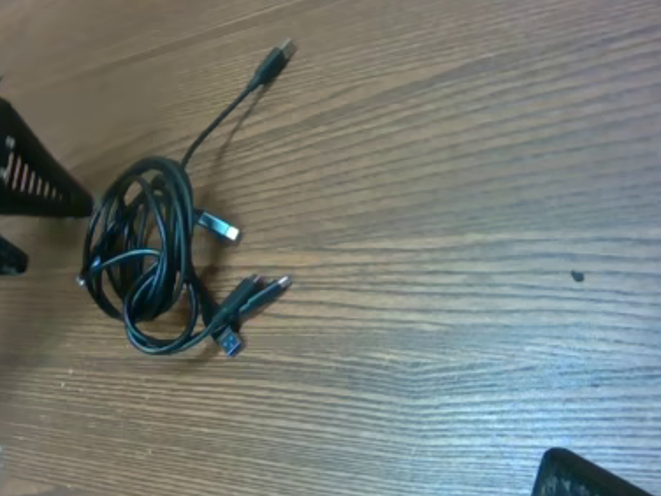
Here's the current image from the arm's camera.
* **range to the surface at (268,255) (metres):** 0.376
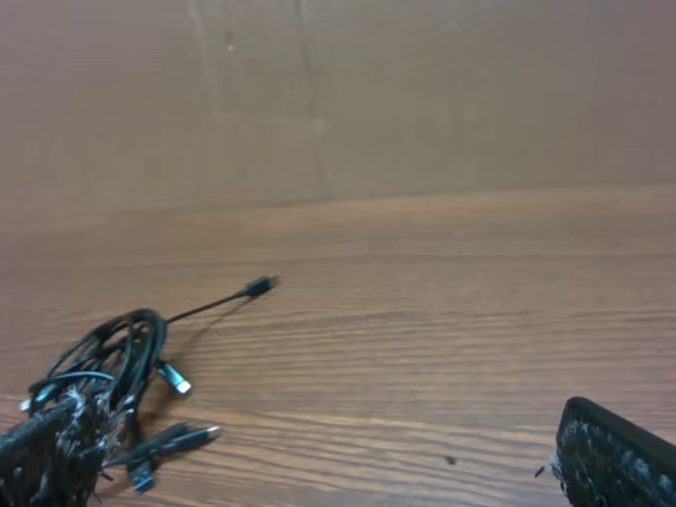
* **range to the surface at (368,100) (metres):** 0.579
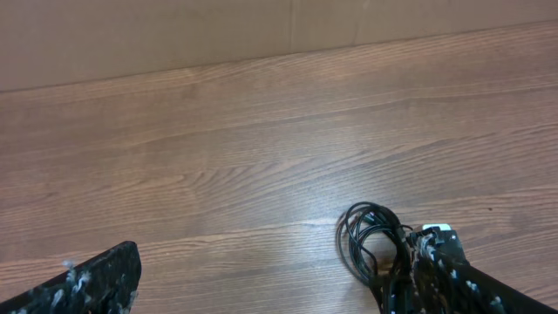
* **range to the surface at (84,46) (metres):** 0.557
